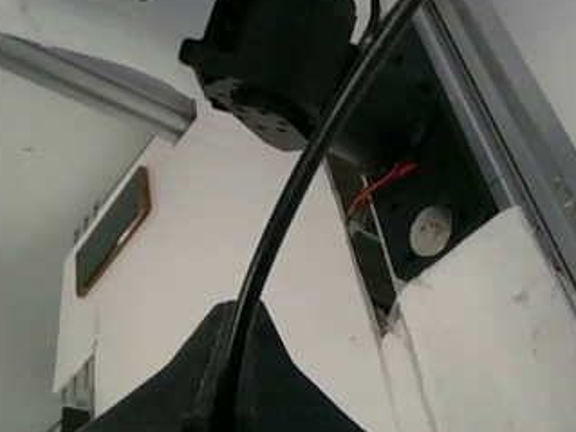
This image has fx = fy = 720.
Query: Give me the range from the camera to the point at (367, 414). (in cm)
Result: 39.9 centimetres, roughly.
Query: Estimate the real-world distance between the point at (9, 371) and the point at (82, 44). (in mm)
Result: It comes to 846 millimetres.
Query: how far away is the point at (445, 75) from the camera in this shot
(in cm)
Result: The camera is 42.9 centimetres from the point at (445, 75).
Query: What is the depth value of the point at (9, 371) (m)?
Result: 1.083 metres.
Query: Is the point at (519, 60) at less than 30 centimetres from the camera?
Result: no
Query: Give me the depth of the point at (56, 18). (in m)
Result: Maybe 0.364 metres.
